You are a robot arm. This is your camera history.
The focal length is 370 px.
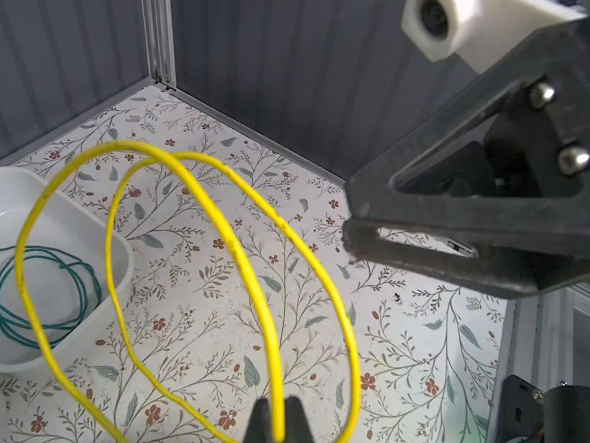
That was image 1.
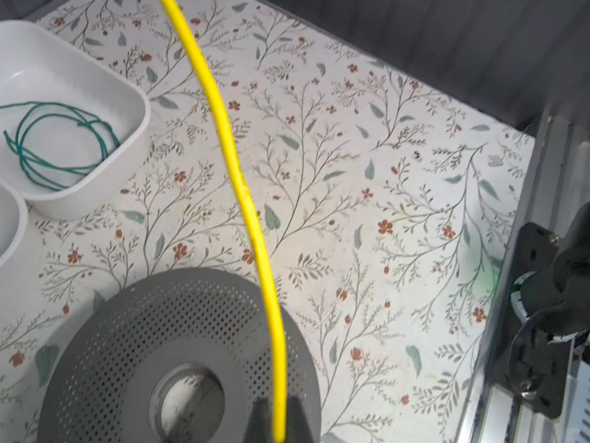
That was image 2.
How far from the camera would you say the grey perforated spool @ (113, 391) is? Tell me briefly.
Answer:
Looks like 10.5 inches.
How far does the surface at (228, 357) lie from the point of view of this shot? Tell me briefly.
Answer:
Around 11.4 inches.
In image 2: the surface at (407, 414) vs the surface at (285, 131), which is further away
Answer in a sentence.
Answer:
The surface at (285, 131) is further.
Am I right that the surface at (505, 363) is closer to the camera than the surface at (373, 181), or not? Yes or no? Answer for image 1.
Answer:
no
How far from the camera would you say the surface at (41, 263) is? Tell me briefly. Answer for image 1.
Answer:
17.4 inches.
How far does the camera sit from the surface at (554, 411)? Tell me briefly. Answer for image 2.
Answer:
Around 14.5 inches.
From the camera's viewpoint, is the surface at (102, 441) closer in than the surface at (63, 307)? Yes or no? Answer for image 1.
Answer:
yes
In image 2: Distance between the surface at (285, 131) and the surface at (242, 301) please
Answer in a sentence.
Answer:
That's roughly 9.9 inches.
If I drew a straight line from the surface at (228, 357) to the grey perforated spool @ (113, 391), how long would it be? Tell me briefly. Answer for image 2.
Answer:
Somewhere around 3.3 inches.
